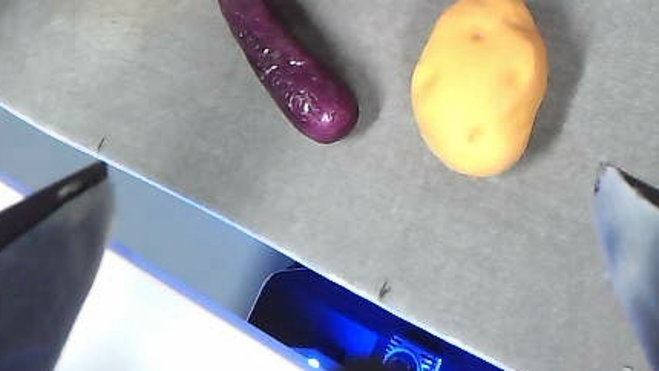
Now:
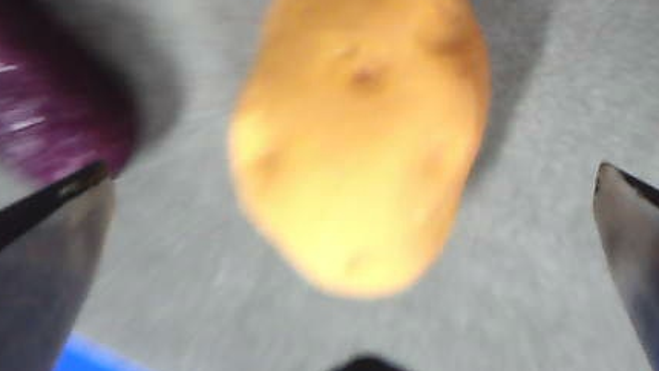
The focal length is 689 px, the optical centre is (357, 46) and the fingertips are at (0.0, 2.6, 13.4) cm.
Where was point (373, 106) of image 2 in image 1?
[480, 48]
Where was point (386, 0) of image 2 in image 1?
[488, 5]
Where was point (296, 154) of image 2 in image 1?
[443, 74]
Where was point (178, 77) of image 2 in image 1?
[380, 93]
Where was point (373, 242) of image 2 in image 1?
[480, 121]
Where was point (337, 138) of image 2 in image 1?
[463, 63]
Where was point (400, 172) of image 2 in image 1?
[494, 80]
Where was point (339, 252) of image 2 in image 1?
[463, 127]
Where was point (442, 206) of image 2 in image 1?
[518, 109]
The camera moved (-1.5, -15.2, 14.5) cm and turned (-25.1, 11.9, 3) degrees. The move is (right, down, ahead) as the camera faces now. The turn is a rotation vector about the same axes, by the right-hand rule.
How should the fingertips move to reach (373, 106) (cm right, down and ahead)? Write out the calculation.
In image 1: (480, 48)
Lens distortion: small
Without the rotation = (480, 48) rotated by (25.1, -11.9, -3) degrees = (330, -276)
Parallax in y = -276 - 106 = -382 px
Pixels from centre = -276 - 46 = -322 px
Depth = (focal length * move down - pixels from centre * move ahead) / parallax = (689 * (-15.2) - (-322) * 14.5) / (-382) = (-10472.8 - (-4669)) / (-382) = -5803.8 / (-382) = 15.2 cm
Right of the camera = (x - centre x) * depth / focal length = (373 - 357) * 15.2 / 689 = 0.4 cm
Down from the camera = (y - centre y) * depth / focal length = (106 - 46) * 15.2 / 689 = 1.3 cm
Offset = (right, down, depth) - fingertips = (0.4, 1.3, 15.2) - (0.0, 2.6, 13.4) = (0.4, -1.3, 1.8) cm
Between the fingers? no
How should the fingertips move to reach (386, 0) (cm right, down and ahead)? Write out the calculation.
In image 1: (488, 5)
Lens distortion: small
Without the rotation = (488, 5) rotated by (25.1, -11.9, -3) degrees = (338, -329)
Parallax in y = -329 - 0 = -329 px
Pixels from centre = -329 - 46 = -375 px
Depth = (focal length * move down - pixels from centre * move ahead) / parallax = (689 * (-15.2) - (-375) * 14.5) / (-329) = (-10472.8 - (-5437.5)) / (-329) = -5035.3 / (-329) = 15.3 cm
Right of the camera = (x - centre x) * depth / focal length = (386 - 357) * 15.3 / 689 = 0.6 cm
Down from the camera = (y - centre y) * depth / focal length = (0 - 46) * 15.3 / 689 = -1.0 cm
Offset = (right, down, depth) - fingertips = (0.6, -1.0, 15.3) - (0.0, 2.6, 13.4) = (0.6, -3.6, 1.9) cm
Between the fingers? no
